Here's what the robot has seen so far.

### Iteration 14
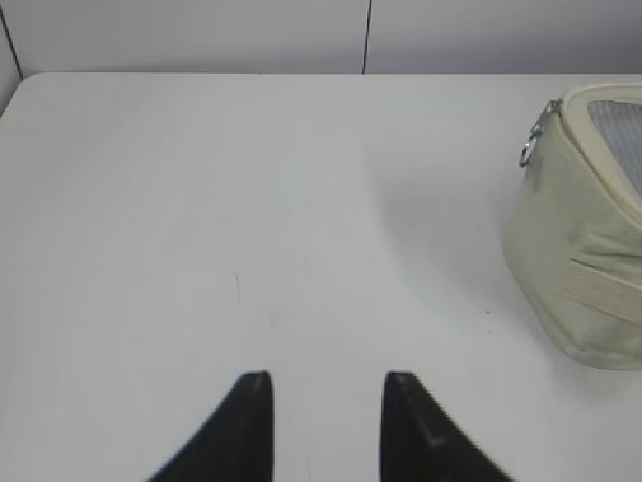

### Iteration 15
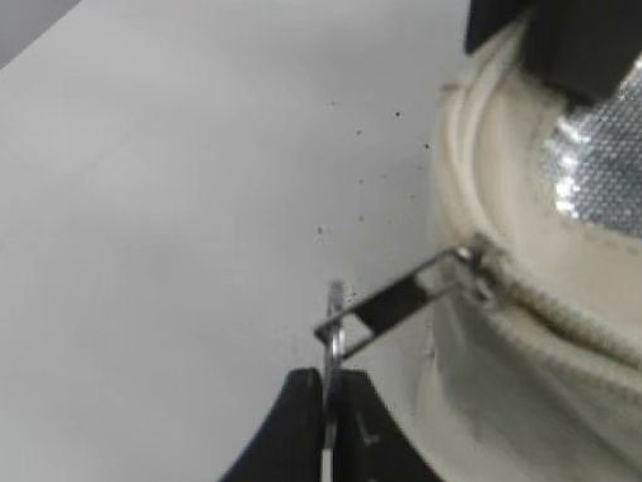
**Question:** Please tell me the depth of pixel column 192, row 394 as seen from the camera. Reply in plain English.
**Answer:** The distance from the camera to pixel column 192, row 394 is 17.9cm.

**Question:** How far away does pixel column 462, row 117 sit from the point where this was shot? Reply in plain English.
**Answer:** The estimated depth of pixel column 462, row 117 from the camera is 9.6cm.

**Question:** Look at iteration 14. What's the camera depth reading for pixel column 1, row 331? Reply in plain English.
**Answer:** Pixel column 1, row 331 has a depth from the camera of 38.7cm.

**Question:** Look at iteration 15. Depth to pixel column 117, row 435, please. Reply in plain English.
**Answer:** Pixel column 117, row 435 lies at roughly 17.4cm from the camera.

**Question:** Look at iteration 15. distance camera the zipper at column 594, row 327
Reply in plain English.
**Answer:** From the lens, the zipper at column 594, row 327 is about 8.1cm away.

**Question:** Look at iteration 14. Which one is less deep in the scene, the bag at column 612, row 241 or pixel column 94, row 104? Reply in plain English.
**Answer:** Between the bag at column 612, row 241 and pixel column 94, row 104, the one closer to the camera is the bag at column 612, row 241.

